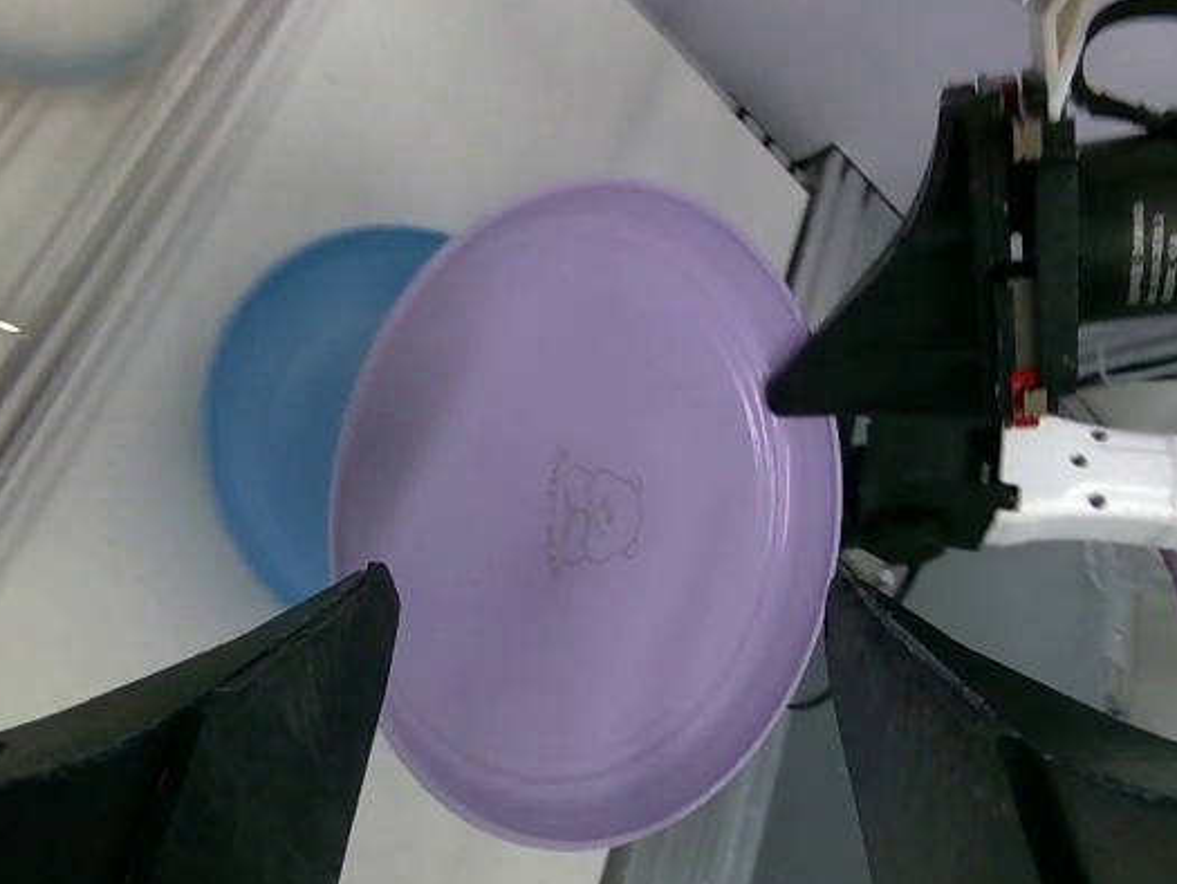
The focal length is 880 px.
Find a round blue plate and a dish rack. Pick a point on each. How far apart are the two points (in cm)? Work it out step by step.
Round blue plate: at (299, 335), depth ≈ 38.1 cm
Dish rack: at (54, 182), depth ≈ 32.7 cm
Offset in the image plane ≈ 8.7 cm
Depth offset = 38.1 − 32.7 = 5.4 cm
Distance = √(offset in the image plane² + depth offset²) = √(8.7² + 5.4²) = 10.2 cm
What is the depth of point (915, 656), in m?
0.104
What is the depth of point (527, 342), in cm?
25.5
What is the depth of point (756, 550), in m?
0.329
